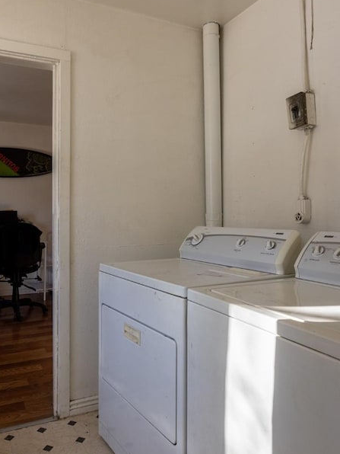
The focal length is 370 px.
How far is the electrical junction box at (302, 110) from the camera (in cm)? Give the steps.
Opposite edges: (301, 91), (301, 129)
Actual size ~ 18.2 cm
Size in pixels = 129 - 91 = 38 px
Depth = focal length * actual size / size in pixels = 370 * 18.2 / 38 = 177.2 cm
